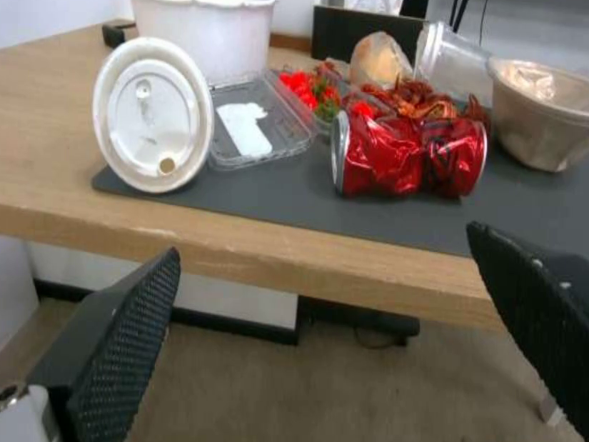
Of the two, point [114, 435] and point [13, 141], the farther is point [13, 141].
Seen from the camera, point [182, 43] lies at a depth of 45.9 cm.
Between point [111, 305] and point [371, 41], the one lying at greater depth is point [371, 41].
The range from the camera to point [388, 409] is 104.9 cm.
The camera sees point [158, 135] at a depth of 26.1 cm.
